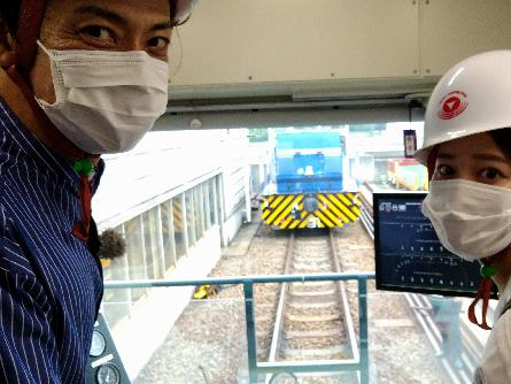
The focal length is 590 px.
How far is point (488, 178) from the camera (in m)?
0.843
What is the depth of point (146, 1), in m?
0.747
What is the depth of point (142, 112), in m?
0.784
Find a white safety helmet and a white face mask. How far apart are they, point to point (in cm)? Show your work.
White safety helmet: pixel (502, 102), depth ≈ 81.3 cm
White face mask: pixel (106, 97), depth ≈ 75.1 cm
Offset in the image plane ≈ 52.4 cm
Depth offset = 81.3 - 75.1 = 6.2 cm
Straight-line distance = √(offset in the image plane² + depth offset²) = √(52.4² + 6.2²) = 52.8 cm
